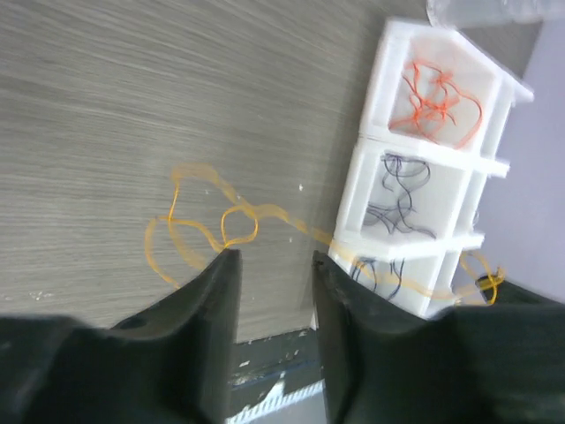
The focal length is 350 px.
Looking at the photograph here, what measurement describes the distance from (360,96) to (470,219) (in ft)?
1.15

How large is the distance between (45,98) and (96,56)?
0.142 feet

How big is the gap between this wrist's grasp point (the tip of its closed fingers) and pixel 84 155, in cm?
17.8

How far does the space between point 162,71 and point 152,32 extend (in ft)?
0.09

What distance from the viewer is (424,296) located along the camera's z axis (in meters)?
0.50

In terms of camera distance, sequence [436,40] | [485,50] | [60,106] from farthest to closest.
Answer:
[485,50] → [436,40] → [60,106]

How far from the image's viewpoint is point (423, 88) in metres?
0.47

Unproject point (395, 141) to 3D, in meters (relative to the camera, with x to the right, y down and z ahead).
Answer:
(0.121, -0.078, 0.373)

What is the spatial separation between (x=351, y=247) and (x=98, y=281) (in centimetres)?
26.3

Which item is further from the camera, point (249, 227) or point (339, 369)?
point (249, 227)

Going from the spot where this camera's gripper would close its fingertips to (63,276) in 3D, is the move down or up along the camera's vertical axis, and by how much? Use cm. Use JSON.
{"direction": "down", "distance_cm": 2.9}

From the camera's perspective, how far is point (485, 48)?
0.55 m

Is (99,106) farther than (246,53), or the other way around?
(246,53)

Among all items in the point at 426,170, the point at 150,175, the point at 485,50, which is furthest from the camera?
the point at 485,50

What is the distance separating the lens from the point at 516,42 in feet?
2.01

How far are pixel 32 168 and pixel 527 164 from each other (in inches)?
32.59

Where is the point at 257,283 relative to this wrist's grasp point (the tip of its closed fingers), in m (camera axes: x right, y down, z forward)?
(-0.026, 0.059, 0.241)

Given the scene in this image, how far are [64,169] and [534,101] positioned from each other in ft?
2.75

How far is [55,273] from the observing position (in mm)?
256

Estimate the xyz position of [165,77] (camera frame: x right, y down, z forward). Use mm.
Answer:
(-90, -104, 262)

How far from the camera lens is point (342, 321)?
0.08 m

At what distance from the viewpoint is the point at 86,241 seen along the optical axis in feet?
0.86

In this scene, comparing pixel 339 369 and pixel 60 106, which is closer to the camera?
pixel 339 369

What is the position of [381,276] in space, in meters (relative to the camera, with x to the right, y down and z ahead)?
(0.155, 0.099, 0.544)

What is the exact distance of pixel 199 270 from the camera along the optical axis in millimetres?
337

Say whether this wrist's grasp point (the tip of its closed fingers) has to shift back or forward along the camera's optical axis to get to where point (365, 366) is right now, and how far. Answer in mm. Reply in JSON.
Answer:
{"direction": "back", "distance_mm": 90}

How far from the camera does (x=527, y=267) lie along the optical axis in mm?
701
